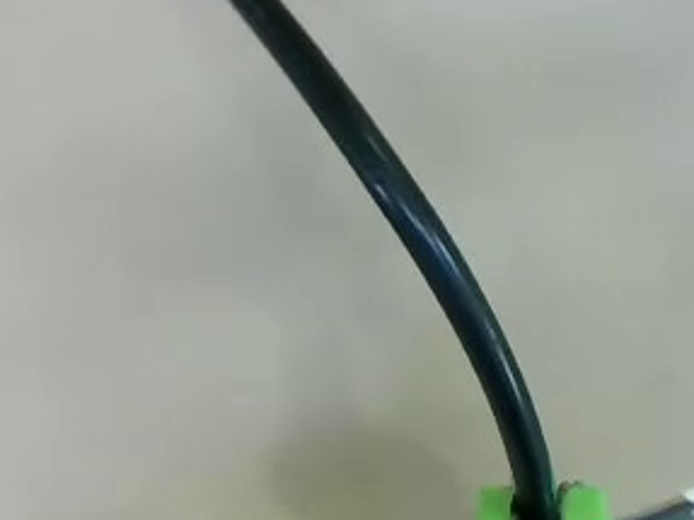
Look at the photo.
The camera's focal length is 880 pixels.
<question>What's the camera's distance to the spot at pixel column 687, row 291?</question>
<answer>20.7 cm.</answer>
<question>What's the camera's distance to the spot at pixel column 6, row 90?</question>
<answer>20.7 cm.</answer>
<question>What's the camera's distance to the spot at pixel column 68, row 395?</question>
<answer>22.3 cm.</answer>
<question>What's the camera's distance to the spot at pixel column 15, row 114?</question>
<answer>20.8 cm.</answer>
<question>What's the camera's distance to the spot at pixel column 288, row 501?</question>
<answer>22.5 cm.</answer>
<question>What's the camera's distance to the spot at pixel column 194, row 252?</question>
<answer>21.3 cm.</answer>
